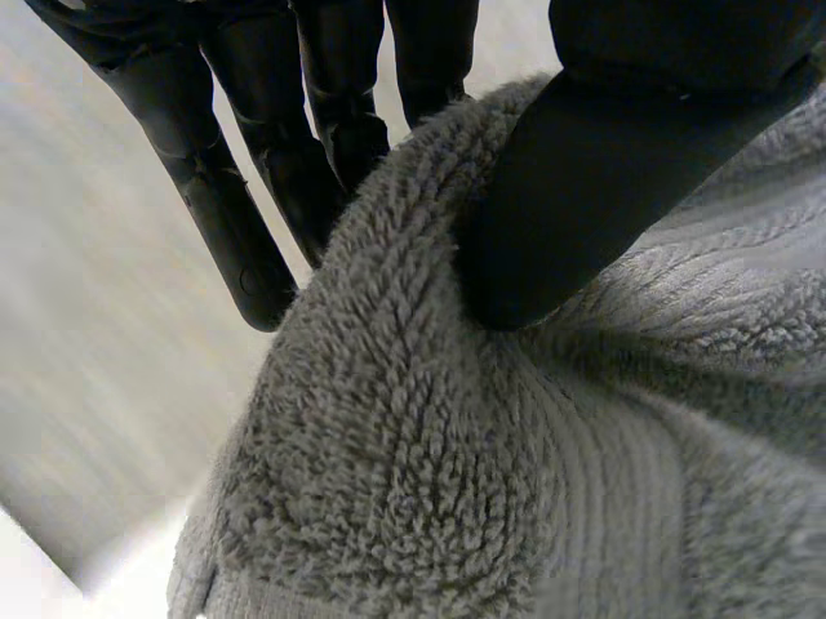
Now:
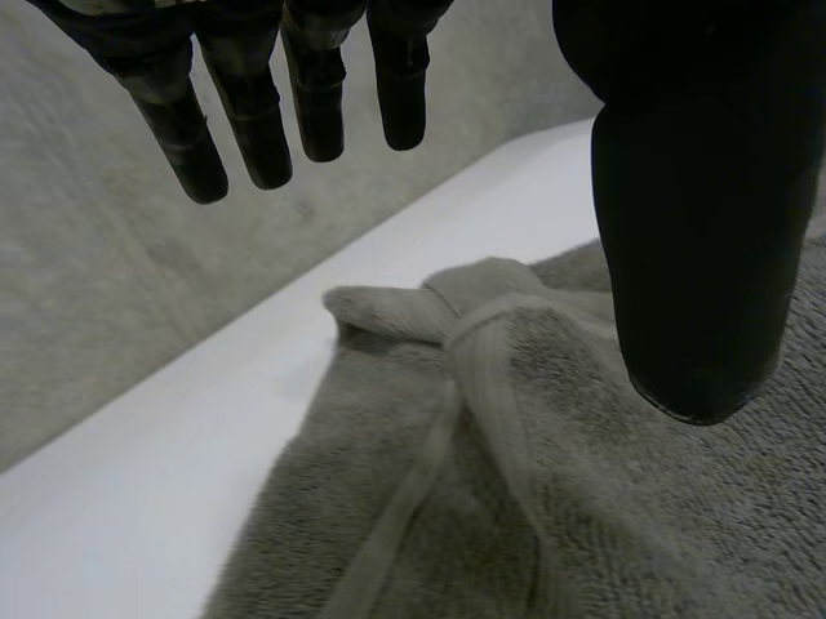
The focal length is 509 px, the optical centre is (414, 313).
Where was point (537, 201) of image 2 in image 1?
out of view
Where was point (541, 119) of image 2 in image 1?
out of view
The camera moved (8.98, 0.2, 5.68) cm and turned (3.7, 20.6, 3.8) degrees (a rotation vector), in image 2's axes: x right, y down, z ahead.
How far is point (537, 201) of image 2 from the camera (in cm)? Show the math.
Match in image 1: out of view, so can't triangulate
Depth ≈ 53.4 cm
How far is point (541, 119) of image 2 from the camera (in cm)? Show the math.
Match in image 1: out of view, so can't triangulate
Depth ≈ 98.1 cm
